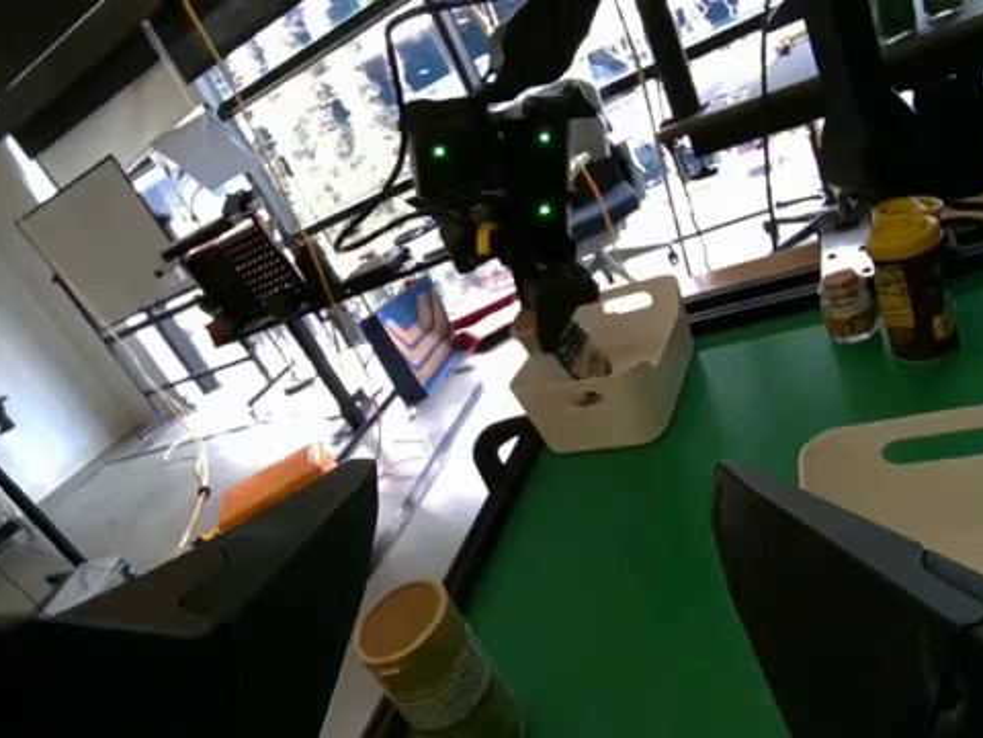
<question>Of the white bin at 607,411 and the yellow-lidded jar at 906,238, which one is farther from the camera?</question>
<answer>white bin</answer>
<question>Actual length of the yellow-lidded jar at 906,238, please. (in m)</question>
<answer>0.117</answer>
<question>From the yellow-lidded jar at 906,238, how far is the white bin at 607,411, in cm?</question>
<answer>26.4</answer>
